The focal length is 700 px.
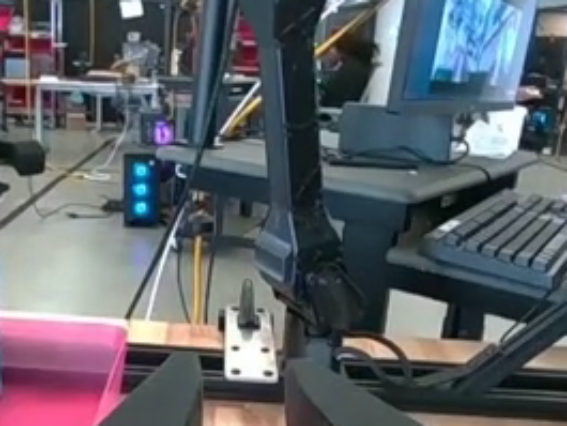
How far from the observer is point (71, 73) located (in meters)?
5.128

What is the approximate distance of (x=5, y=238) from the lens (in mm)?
3722

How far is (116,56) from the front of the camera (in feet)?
16.804

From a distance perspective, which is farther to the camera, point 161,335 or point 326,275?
point 161,335

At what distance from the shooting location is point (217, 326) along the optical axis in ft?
2.593

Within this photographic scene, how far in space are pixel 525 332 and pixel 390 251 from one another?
299mm

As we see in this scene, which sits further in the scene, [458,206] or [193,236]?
[193,236]

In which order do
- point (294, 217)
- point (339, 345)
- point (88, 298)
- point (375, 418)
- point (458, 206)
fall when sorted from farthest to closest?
1. point (88, 298)
2. point (458, 206)
3. point (339, 345)
4. point (294, 217)
5. point (375, 418)

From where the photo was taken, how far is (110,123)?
18.274 feet

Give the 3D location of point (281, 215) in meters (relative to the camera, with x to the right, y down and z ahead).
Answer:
(-0.004, 0.003, 0.608)

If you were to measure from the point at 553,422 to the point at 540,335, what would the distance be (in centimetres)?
8.5

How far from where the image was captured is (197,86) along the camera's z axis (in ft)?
3.850

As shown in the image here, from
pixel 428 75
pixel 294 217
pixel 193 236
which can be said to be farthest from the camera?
pixel 193 236

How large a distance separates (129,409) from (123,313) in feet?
9.601

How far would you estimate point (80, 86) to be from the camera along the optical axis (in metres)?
5.087

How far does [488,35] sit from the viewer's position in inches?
44.55

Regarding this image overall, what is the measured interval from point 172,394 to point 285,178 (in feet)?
1.680

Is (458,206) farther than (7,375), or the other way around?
(458,206)

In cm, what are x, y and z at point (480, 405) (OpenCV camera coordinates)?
(18.0, 18.0, 66.4)

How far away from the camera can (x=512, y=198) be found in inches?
48.21

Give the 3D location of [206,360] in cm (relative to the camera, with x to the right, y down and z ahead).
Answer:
(-7.8, 14.9, 68.6)

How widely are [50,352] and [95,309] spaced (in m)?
2.398

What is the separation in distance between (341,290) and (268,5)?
0.251m
